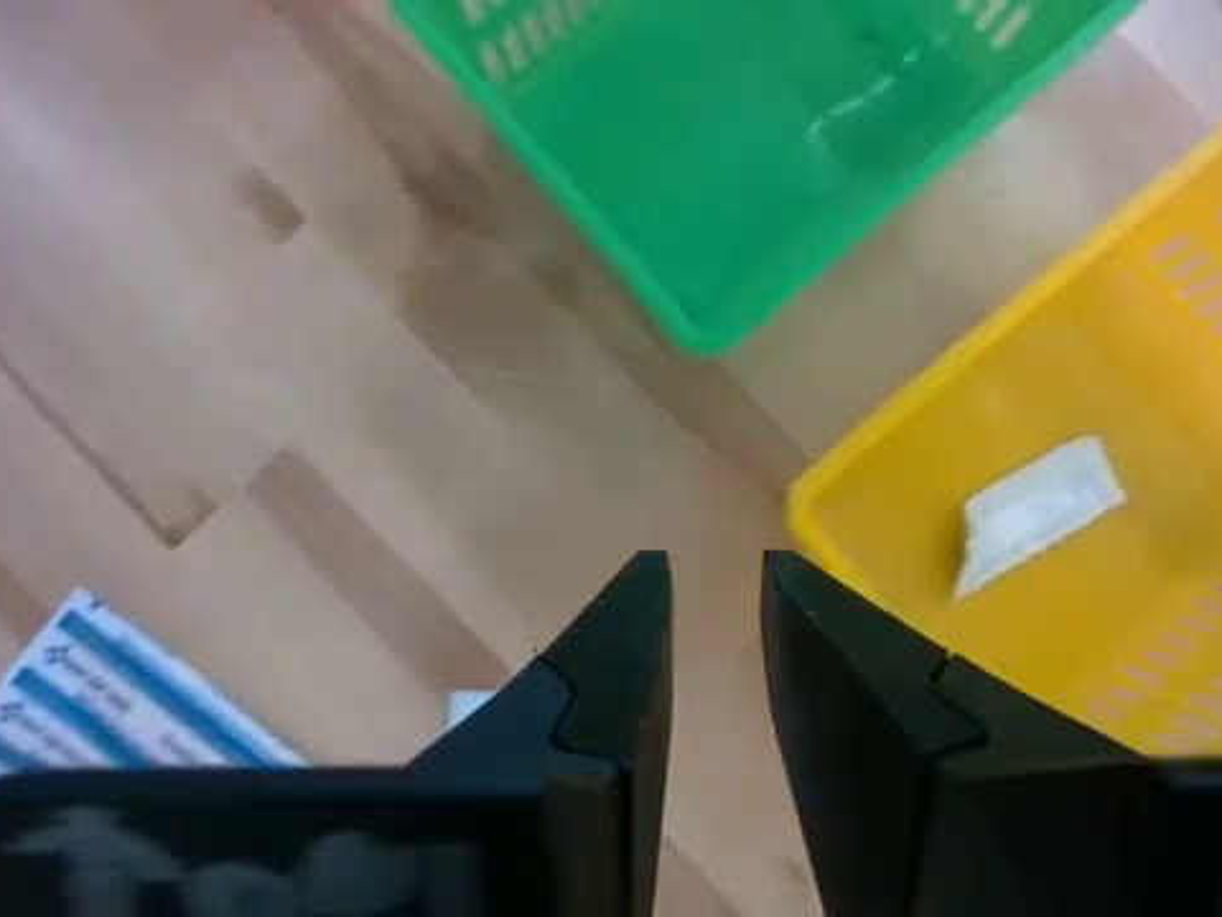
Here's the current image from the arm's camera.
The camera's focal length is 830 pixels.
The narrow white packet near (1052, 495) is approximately 2.3 centimeters in width.
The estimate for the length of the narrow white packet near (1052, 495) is 4.9 centimeters.
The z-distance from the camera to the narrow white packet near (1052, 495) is 23.3 centimeters.
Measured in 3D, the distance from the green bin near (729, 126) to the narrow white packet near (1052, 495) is 14.0 centimeters.
